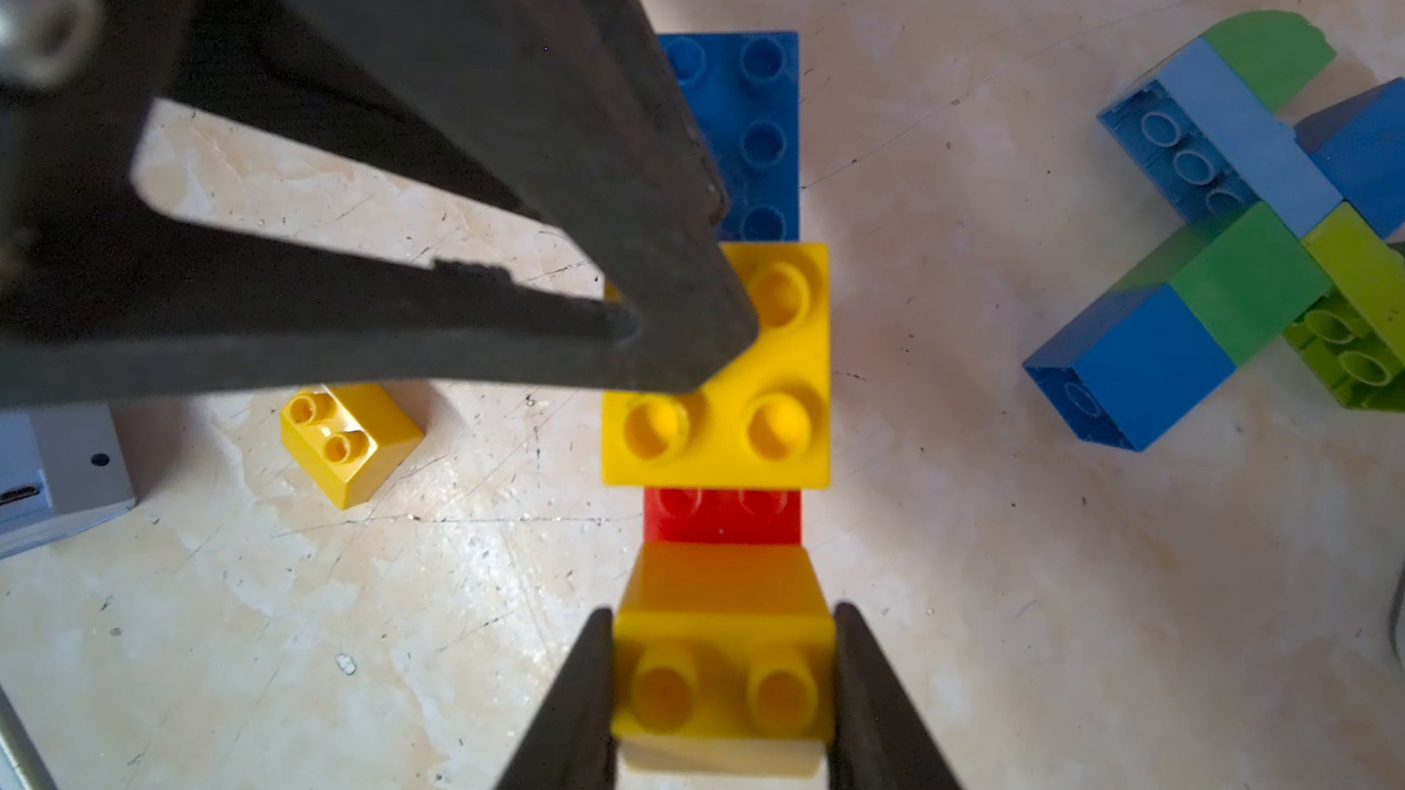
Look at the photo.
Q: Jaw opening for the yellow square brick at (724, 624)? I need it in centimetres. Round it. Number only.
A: 3
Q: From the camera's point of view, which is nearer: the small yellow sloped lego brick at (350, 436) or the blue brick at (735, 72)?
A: blue brick
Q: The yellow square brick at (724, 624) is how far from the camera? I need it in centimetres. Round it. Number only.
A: 9
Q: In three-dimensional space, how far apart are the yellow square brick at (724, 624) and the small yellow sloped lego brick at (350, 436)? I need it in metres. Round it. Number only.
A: 0.15
